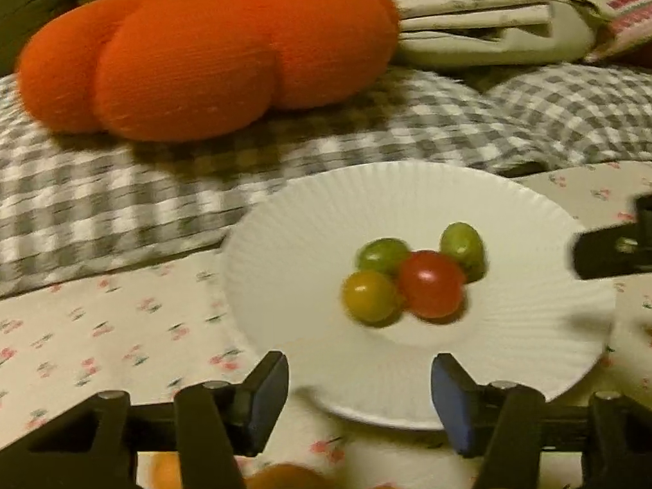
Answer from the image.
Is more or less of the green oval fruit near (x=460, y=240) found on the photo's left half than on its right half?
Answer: less
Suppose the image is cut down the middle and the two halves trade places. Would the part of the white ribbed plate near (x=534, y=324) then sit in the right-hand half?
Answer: no
